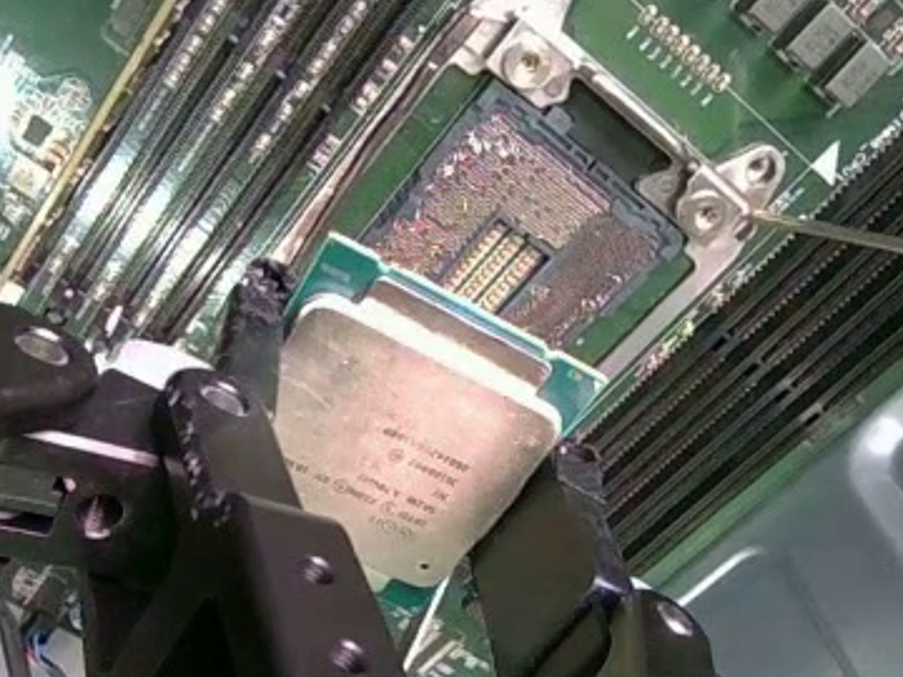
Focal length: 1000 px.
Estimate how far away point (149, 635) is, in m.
0.103
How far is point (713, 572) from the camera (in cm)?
24.0
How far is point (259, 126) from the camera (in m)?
0.186
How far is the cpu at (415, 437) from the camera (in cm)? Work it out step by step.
True size ≈ 4.1 cm
Endpoints: (281, 353), (513, 498)
Apparent size = √((513 - 281)² + (498 - 353)²) = 274 px
Distance from the camera = focal length × true size / apparent size = 1000 × 4.1 / 274 = 15.0 cm
